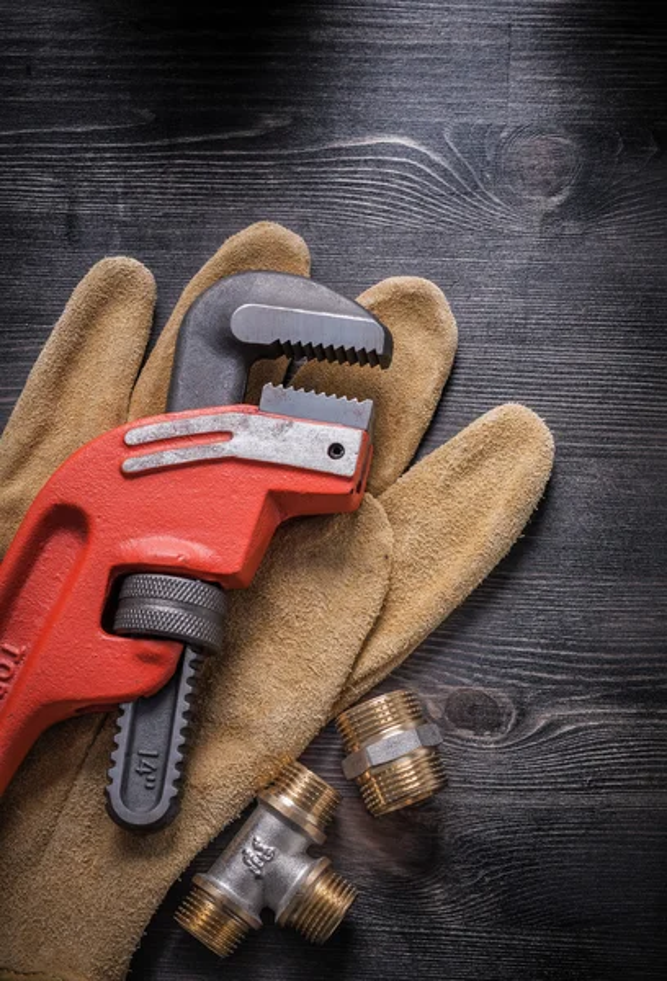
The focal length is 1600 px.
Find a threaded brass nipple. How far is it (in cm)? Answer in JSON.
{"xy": [391, 751], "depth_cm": 46.4}
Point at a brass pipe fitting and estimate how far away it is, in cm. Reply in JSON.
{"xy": [272, 870], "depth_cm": 46.2}
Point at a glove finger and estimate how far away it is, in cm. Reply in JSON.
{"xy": [453, 528], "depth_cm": 48.3}
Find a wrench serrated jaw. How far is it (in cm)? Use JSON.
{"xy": [314, 334], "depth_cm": 46.5}
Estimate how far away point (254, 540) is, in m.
0.457
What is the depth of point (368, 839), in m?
0.480
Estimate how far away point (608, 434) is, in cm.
49.4
